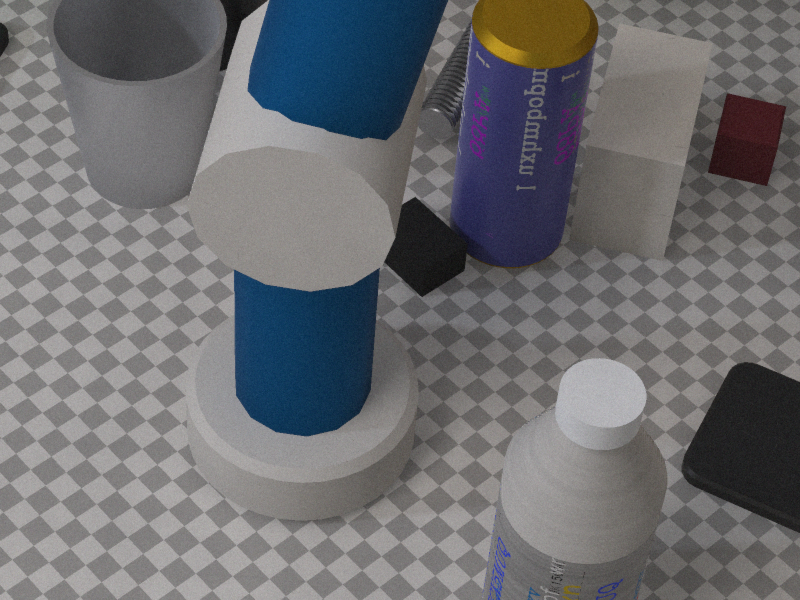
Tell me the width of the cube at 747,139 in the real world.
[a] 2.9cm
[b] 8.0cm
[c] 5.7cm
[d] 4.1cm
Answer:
a
